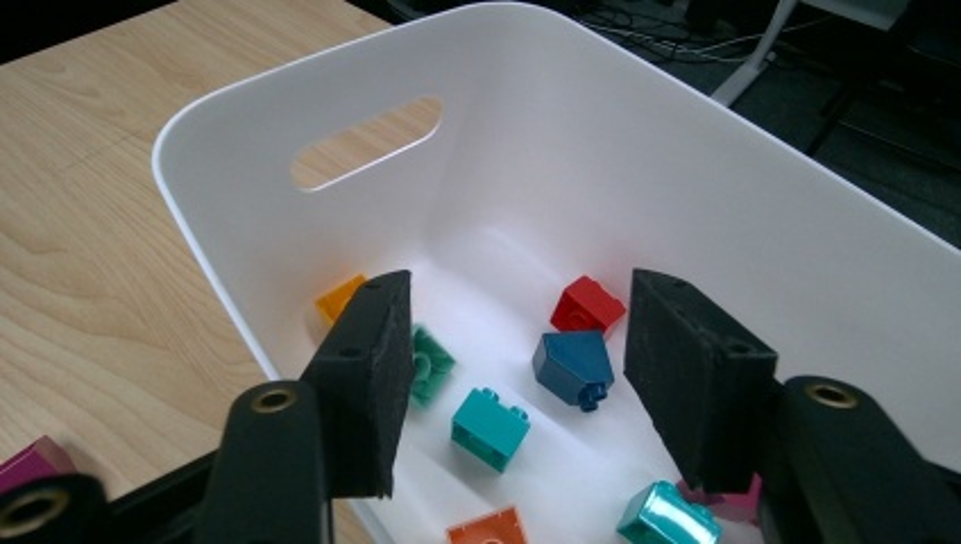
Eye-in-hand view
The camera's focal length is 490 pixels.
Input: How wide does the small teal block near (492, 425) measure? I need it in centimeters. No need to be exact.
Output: 3 centimeters.
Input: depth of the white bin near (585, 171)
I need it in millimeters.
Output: 247 millimeters.
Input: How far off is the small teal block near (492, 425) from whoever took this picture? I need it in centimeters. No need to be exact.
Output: 22 centimeters.
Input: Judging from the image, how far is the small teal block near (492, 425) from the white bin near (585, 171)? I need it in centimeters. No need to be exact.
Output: 13 centimeters.
